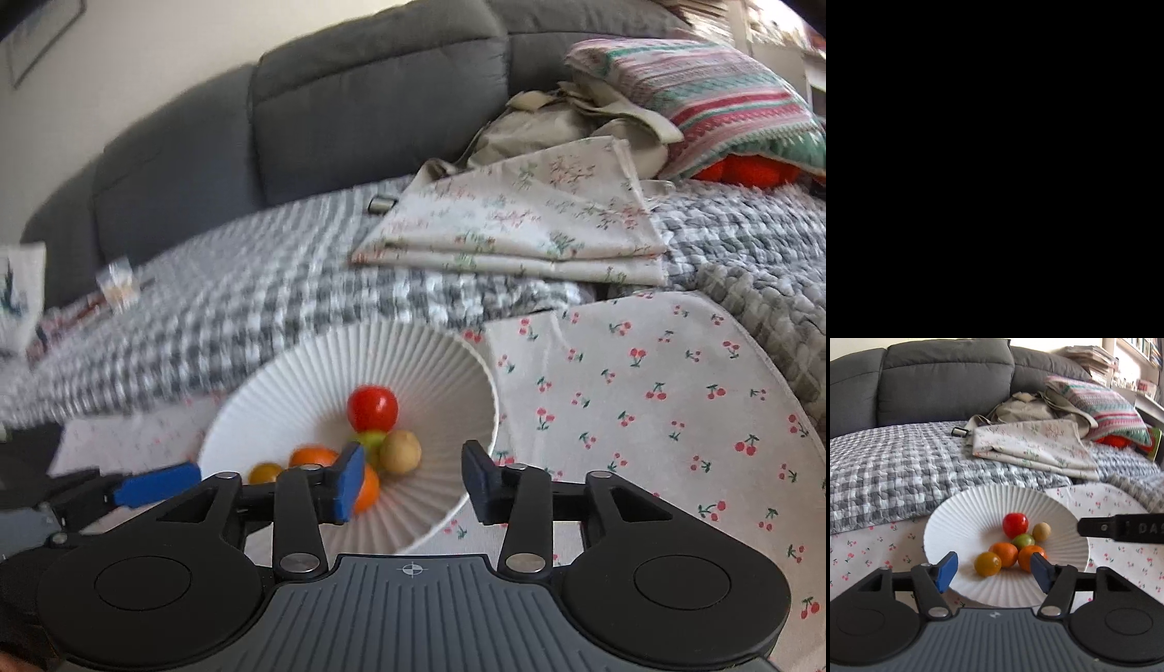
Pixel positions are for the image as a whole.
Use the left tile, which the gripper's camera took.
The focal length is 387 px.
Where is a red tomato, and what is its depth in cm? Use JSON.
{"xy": [373, 407], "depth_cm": 25.8}
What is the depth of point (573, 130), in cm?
44.4
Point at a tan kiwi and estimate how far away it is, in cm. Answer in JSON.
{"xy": [400, 453], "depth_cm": 22.2}
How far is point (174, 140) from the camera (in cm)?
72.8
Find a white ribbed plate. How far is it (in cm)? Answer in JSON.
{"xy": [290, 383], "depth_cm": 31.2}
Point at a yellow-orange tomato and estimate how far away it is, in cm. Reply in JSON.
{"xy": [264, 472], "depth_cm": 22.2}
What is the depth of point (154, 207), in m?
0.77
